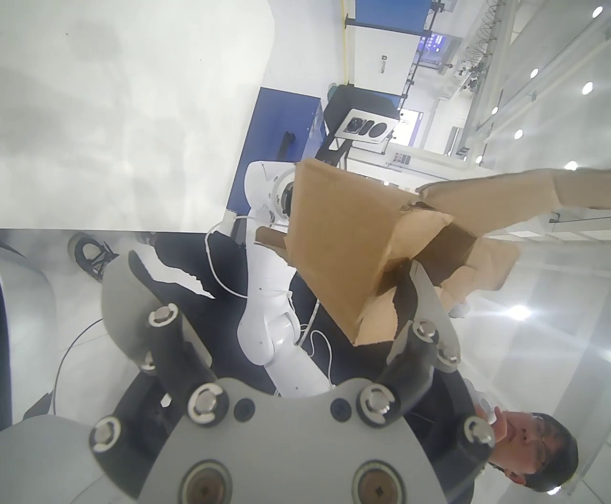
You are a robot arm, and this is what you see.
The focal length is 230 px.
how far away is the carton @ [343, 238] from the camera in this shot
About 13 cm

how far away is the spot at [300, 202] from the camera in this shot
About 17 cm

how far away is the spot at [478, 87] from the camera in this shot
About 502 cm

